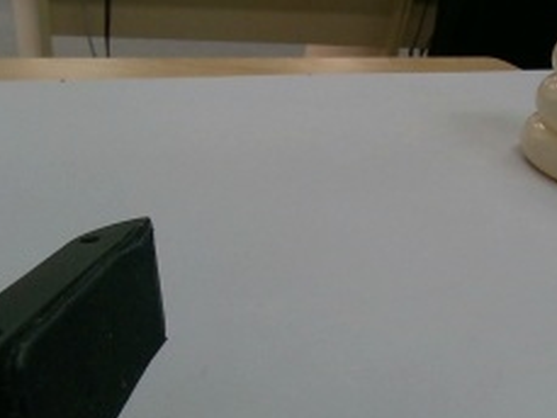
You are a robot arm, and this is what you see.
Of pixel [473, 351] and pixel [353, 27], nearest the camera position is pixel [473, 351].
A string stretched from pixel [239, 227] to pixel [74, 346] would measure 19.5 cm.
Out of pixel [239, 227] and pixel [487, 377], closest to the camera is pixel [487, 377].
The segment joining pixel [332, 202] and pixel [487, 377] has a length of 13.1 cm.
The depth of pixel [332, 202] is 29.7 cm.
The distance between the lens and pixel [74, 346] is 7.0 cm.
